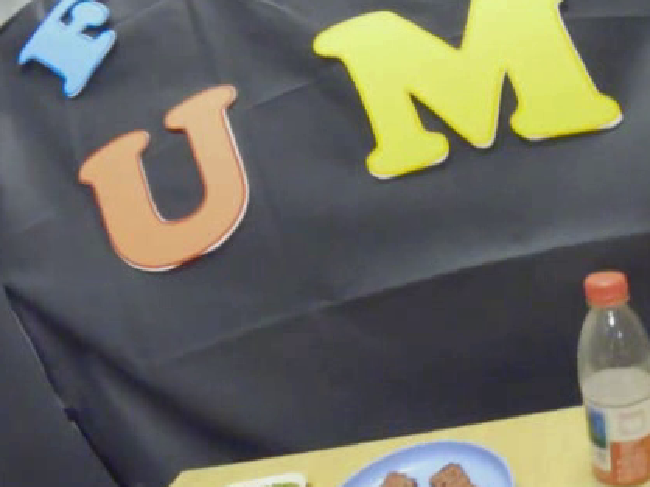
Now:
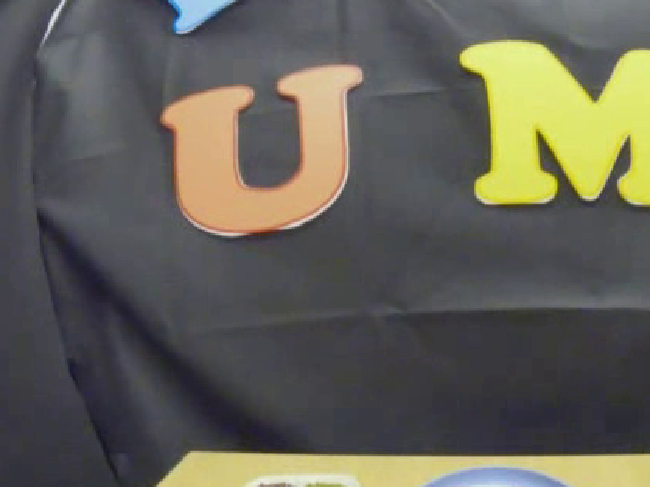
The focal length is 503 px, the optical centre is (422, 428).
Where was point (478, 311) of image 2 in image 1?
[403, 288]
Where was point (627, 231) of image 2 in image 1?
[536, 168]
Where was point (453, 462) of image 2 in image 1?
[395, 444]
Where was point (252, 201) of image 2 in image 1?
[175, 232]
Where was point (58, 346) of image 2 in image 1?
[54, 395]
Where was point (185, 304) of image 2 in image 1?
[147, 337]
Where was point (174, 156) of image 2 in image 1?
[99, 208]
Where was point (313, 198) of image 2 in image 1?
[226, 215]
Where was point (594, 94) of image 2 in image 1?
[455, 41]
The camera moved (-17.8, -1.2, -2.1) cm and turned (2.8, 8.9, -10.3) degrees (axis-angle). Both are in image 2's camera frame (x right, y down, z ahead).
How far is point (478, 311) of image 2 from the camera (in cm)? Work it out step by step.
In image 1: (403, 288)
Lens distortion: too large to triangulate
Estimated depth ≈ 72.1 cm
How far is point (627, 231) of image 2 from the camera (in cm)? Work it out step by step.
In image 1: (536, 168)
Lens distortion: too large to triangulate
Estimated depth ≈ 64.6 cm
